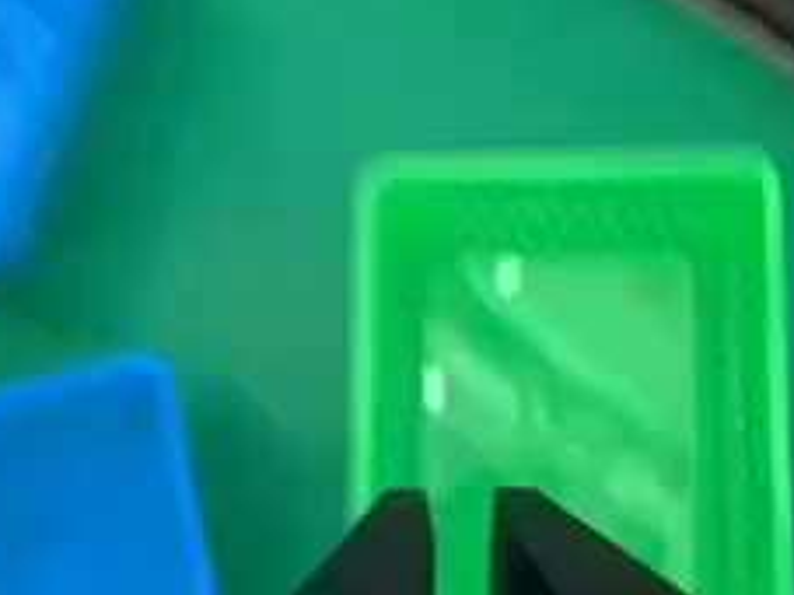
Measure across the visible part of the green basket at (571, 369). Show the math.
True size ≈ 11.4 cm
Edge pixels: (354, 448), (787, 439)
Size in the image = √((787 − 354)² + (448 − 439)²) = 433 px
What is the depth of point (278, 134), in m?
0.38
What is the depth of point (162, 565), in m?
0.36
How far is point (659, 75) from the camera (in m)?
0.36
